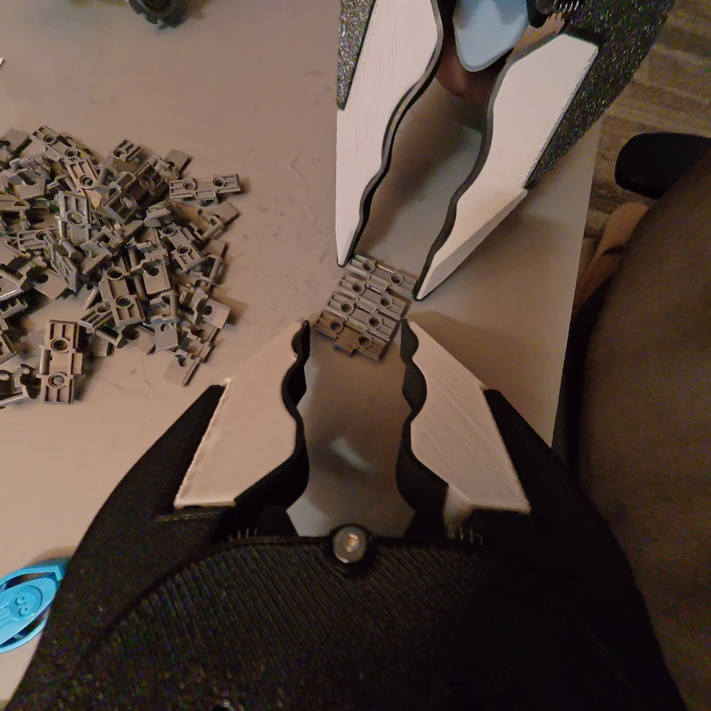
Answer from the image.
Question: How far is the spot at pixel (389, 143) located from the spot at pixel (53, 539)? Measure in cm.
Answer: 21.7 cm

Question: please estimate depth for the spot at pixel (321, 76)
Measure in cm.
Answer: 20.1 cm

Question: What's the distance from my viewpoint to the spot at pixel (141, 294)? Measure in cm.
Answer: 14.3 cm

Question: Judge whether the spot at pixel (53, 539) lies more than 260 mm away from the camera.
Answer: no

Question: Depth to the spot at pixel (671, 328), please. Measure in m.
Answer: 0.142 m

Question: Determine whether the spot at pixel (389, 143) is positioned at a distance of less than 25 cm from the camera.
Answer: yes

